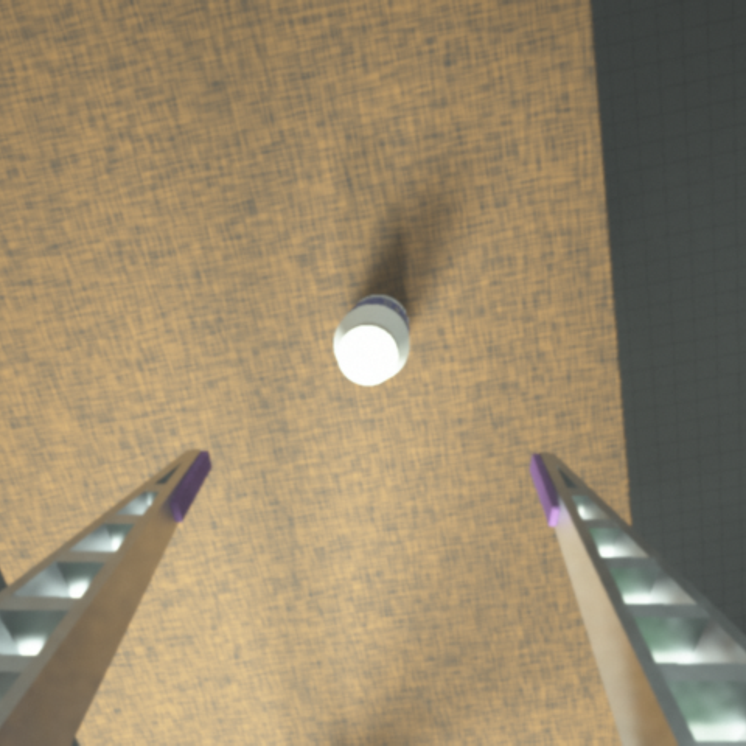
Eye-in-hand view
Lateral offset direction of the spot at pixel [414, 24] relative to the TCP: left or right?
=> right
Fingertips: closer than 5 cm to the bottle @ [373, 341]? Answer yes or no.
=> No
Identify whether the end effector should move up or down in the wrist image to point at the spot at pixel [414, 24].
=> up
